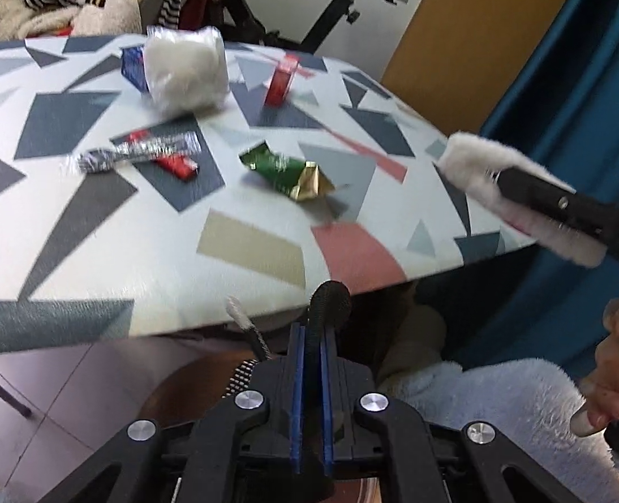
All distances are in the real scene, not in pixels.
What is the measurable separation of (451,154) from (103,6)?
0.848 meters

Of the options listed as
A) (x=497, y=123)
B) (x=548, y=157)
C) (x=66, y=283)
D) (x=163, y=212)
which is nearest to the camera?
(x=66, y=283)

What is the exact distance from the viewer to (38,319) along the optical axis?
167mm

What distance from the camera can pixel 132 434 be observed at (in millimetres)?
63

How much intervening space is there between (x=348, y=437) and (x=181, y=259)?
0.198 m

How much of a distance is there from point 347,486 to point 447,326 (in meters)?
0.501

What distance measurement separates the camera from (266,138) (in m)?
0.383

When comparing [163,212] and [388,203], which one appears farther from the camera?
[388,203]

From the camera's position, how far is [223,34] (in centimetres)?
107.2

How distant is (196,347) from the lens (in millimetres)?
696

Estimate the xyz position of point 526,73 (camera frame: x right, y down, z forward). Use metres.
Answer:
(0.511, -0.416, 0.623)

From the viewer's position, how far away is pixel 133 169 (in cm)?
27.8

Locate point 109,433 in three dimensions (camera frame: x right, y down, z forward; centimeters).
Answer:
(-37.2, 34.2, 50.7)

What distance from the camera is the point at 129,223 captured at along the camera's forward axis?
24.0 centimetres

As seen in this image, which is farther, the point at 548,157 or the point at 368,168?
the point at 548,157

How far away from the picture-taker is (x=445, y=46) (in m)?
0.678

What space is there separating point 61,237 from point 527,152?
2.893ft

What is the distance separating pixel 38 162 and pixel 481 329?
756 millimetres

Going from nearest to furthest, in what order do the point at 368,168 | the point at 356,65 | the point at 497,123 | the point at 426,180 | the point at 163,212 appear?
the point at 163,212 → the point at 368,168 → the point at 426,180 → the point at 497,123 → the point at 356,65

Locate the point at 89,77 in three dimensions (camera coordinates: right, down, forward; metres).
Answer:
(-0.297, -0.232, 0.356)

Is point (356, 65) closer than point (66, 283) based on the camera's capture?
No

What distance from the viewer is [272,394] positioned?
83mm

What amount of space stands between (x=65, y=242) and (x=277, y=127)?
28.7 centimetres
